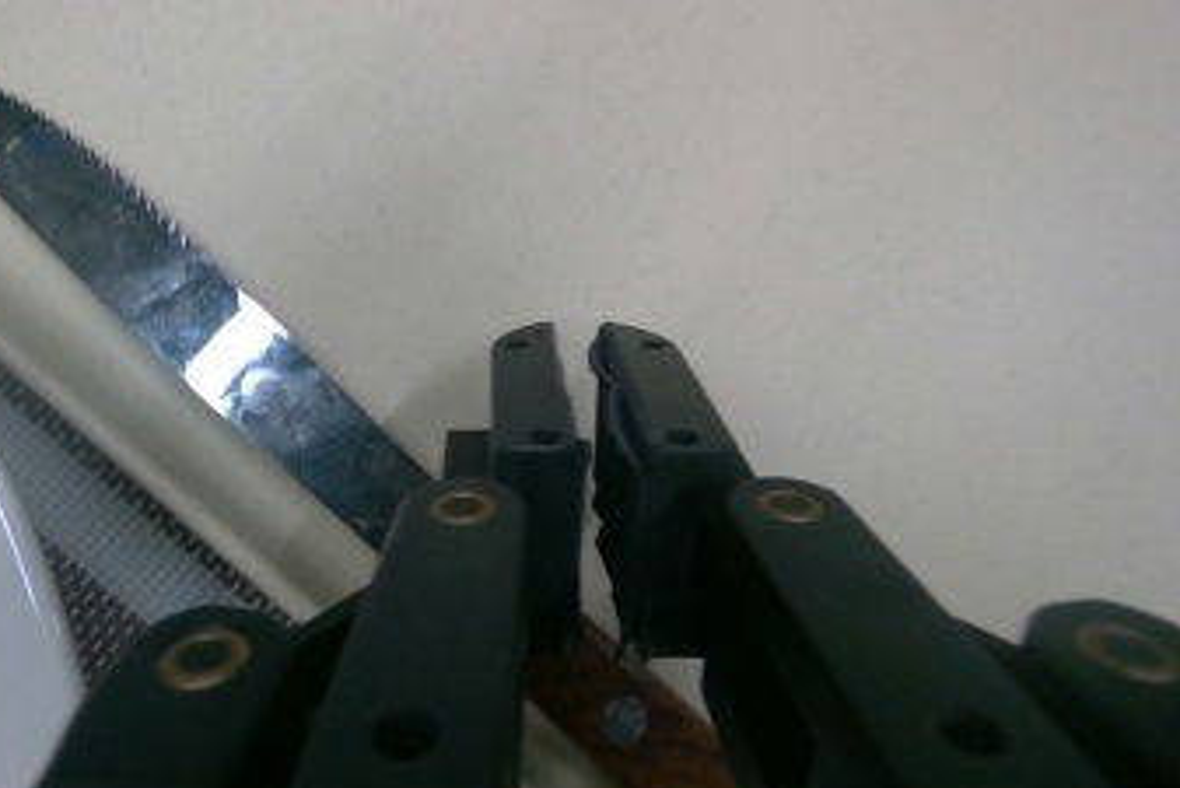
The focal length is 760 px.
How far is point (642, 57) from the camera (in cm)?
12.7
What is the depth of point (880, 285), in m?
0.125
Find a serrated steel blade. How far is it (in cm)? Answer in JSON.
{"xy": [134, 264], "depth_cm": 11.2}
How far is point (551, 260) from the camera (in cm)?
12.0
